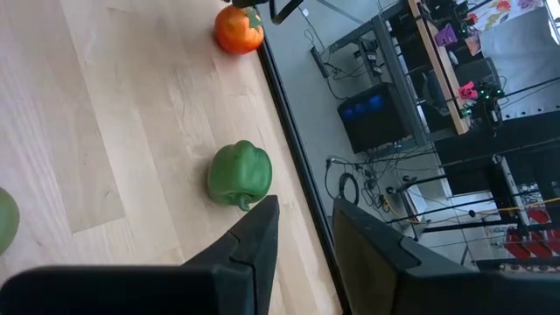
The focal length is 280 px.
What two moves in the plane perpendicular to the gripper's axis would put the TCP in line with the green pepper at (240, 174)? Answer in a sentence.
The in-plane displacement from the gripper axis to the green pepper at (240, 174) amounts to 6.2 cm to the left and 8.1 cm down.
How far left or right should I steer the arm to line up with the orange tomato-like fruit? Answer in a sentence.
In the left-right direction, the orange tomato-like fruit is displaced from the claw by 8.1 cm to the left.
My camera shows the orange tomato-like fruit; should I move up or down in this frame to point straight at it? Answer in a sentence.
In the camera picture, the jaws need to travel toward the orange tomato-like fruit by going up.
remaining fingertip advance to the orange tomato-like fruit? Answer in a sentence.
Projected onto the approach axis, the distance from the fingertips to the orange tomato-like fruit comes to 38.4 cm.
